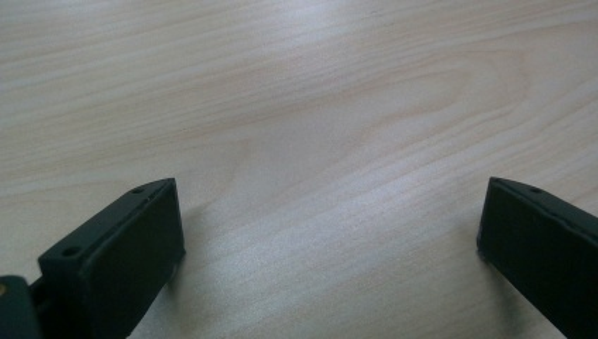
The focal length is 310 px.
I'd like the distance from the camera to pixel (447, 117). Round it. Answer: 0.13 metres
I'd like the distance from the camera to pixel (356, 21). Round it. Answer: 0.15 metres
I'd like the distance from the camera to pixel (358, 213). Round it. Answer: 0.11 metres
